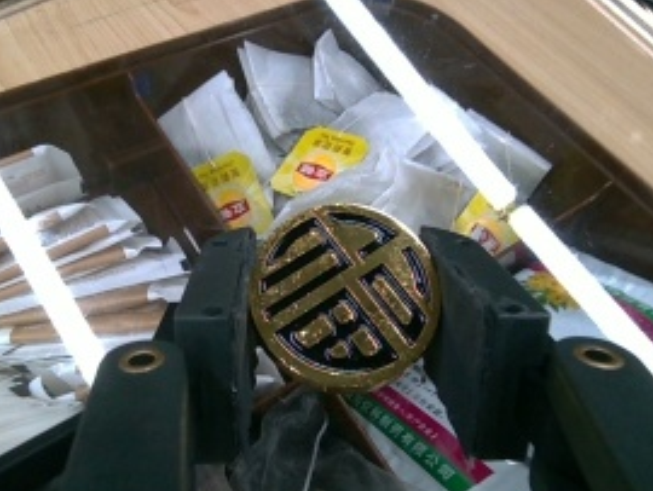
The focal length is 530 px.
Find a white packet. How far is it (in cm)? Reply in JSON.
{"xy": [344, 81], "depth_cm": 22.1}
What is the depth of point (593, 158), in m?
0.185
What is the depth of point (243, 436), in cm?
8.0
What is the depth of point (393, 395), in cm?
16.3
